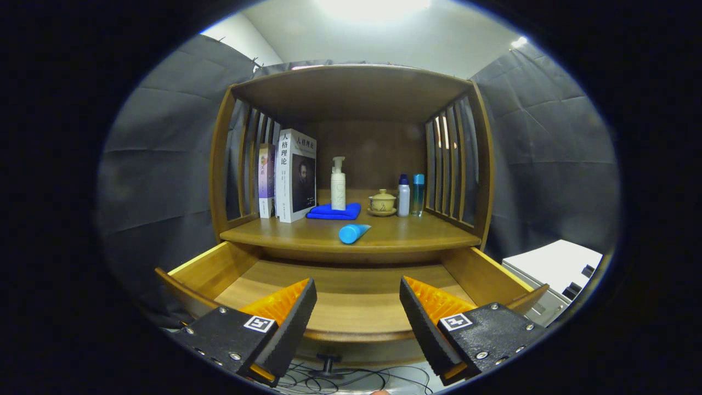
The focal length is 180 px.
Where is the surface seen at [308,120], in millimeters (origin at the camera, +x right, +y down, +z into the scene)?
(-170, -347, 568)

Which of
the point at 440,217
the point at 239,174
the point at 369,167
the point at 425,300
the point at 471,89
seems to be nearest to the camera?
the point at 425,300

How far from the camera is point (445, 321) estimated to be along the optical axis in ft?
0.208

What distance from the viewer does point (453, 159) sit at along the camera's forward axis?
392mm

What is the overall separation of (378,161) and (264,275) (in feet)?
1.758

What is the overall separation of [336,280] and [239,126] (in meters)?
1.036

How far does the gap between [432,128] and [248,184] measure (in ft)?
1.998

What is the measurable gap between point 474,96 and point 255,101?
0.520 meters

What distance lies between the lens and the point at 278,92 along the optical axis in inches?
12.65

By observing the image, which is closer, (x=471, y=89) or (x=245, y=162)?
(x=471, y=89)

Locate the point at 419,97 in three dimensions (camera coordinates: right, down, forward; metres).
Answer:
(0.164, -0.314, 0.358)

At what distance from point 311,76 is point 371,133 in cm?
36.0

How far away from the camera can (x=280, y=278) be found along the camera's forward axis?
0.341 m

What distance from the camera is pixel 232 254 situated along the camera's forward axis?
0.994 feet

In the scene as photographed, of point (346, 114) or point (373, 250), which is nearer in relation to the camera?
point (373, 250)

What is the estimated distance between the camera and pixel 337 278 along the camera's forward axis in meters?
0.365

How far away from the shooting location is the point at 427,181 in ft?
1.895

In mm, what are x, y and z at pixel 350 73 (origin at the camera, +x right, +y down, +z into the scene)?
(-10, -303, 267)

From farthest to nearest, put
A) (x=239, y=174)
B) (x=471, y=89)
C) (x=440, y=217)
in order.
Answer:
(x=440, y=217) > (x=239, y=174) > (x=471, y=89)

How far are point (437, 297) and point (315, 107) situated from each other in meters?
0.559

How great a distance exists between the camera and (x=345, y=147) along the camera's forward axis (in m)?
0.608

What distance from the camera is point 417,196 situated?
52.6 cm
